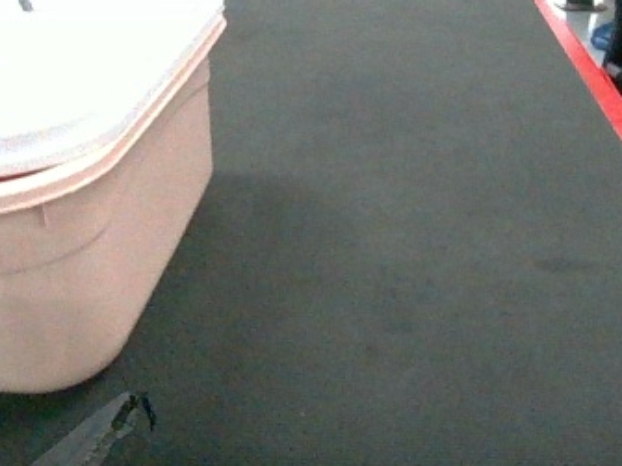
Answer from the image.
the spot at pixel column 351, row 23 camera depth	109.6 cm.
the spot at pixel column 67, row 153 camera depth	34.5 cm.
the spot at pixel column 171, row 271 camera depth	53.3 cm.
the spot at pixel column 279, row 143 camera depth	73.0 cm.
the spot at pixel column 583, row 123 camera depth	75.1 cm.
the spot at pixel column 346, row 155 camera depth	70.4 cm.
